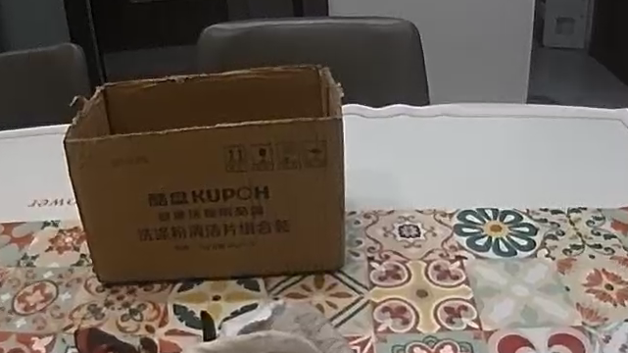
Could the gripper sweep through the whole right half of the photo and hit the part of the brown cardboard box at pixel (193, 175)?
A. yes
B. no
B
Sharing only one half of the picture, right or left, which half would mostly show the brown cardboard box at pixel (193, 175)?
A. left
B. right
A
